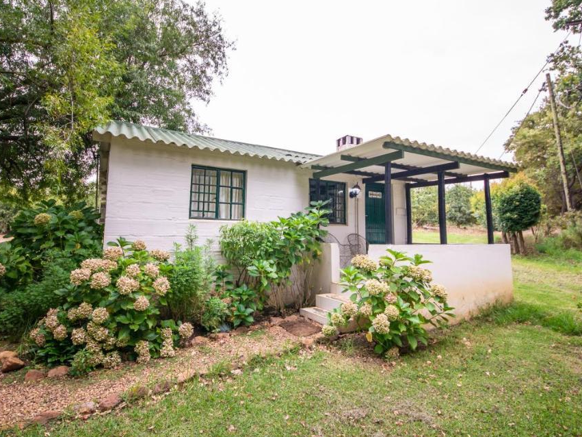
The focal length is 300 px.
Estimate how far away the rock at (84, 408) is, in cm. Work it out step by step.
Edges: (72, 410), (97, 404)
Actual size ≈ 22.4 cm
Size in the image = sqrt((97 - 72)^2 + (410 - 404)^2) = 26 px
Depth = focal length * actual size / size in the image = 300 * 22.4 / 26 = 258.5 cm
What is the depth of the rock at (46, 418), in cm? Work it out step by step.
Edges: (31, 422), (62, 411)
Actual size ≈ 27.7 cm
Size in the image = sqrt((62 - 31)^2 + (422 - 411)^2) = 33 px
Depth = focal length * actual size / size in the image = 300 * 27.7 / 33 = 251.8 cm
